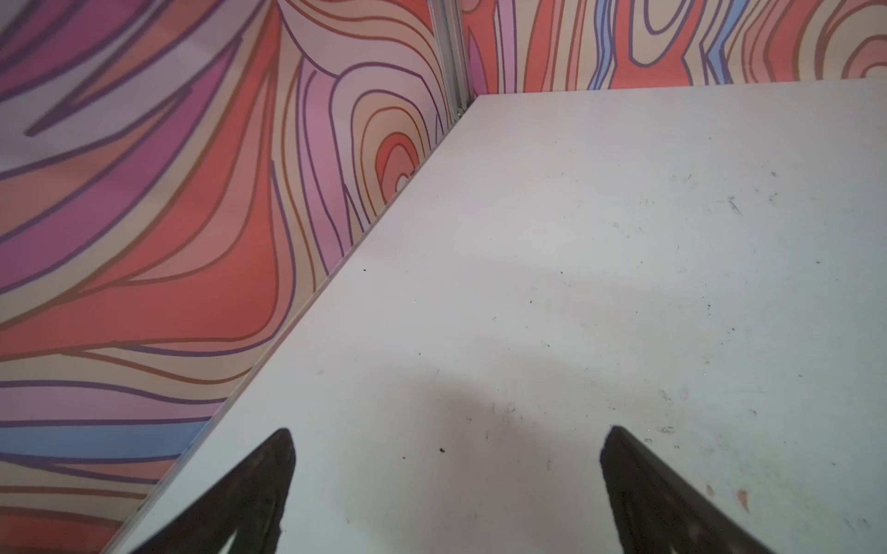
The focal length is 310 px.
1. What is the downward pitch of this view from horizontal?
about 46 degrees
